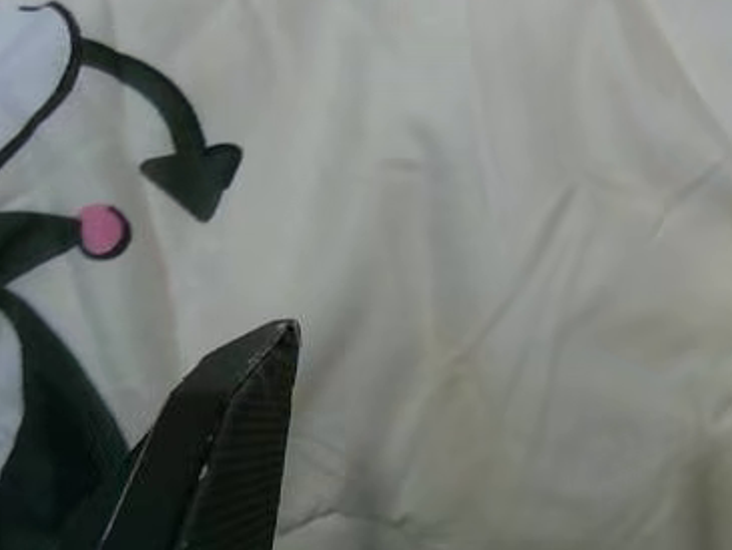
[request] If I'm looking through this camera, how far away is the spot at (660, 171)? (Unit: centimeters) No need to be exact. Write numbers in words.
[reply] nineteen centimetres
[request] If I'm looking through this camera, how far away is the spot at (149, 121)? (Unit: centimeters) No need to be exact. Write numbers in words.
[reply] nineteen centimetres
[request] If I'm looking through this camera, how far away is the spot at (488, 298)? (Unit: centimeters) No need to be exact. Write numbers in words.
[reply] nineteen centimetres
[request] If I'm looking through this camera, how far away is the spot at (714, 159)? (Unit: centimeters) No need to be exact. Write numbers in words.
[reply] nineteen centimetres
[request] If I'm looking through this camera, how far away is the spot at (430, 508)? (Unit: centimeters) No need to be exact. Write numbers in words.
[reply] twenty centimetres
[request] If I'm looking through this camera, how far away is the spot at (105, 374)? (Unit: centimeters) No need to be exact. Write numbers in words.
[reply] eighteen centimetres
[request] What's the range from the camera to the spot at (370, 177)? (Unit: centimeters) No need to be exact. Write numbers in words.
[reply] nineteen centimetres
